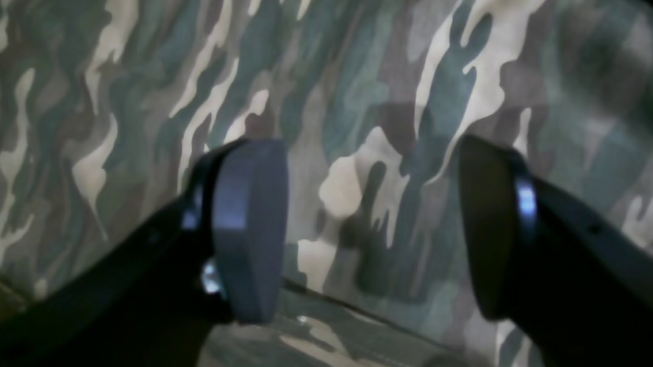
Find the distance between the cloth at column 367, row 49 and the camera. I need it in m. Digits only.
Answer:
0.173
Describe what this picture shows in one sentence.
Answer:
A close view of camouflage-patterned fabric in green, brown and pale tones, with two dark, blurry gripper fingers in front of it.
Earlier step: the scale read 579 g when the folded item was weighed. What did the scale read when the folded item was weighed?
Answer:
The scale read 579 g.
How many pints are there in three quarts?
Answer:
Six pints
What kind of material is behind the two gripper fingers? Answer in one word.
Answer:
Fabric
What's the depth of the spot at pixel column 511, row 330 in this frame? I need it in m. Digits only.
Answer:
0.153
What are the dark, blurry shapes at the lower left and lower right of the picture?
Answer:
The gripper's fingers
